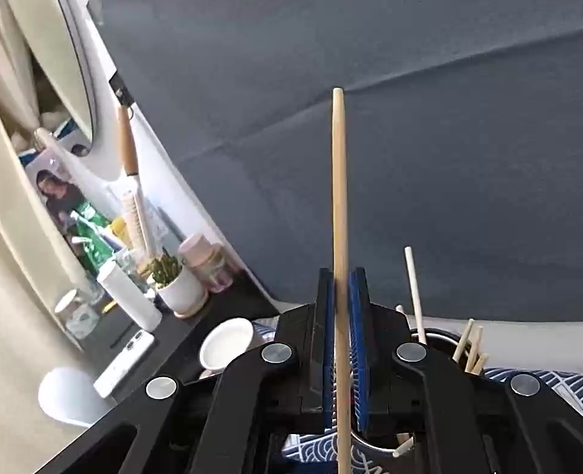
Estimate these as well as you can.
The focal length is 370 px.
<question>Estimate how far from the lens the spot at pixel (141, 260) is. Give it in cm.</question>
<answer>82.6 centimetres or so.</answer>
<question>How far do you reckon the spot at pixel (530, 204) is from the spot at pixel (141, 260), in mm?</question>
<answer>About 791 millimetres.</answer>
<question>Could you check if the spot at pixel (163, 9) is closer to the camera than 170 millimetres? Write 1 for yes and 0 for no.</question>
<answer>0</answer>
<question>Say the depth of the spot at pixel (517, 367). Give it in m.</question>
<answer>Approximately 0.341 metres.</answer>
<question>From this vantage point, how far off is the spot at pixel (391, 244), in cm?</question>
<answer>Estimated at 40.0 centimetres.</answer>
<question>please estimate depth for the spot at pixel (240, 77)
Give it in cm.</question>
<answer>Its depth is about 36.2 centimetres.</answer>
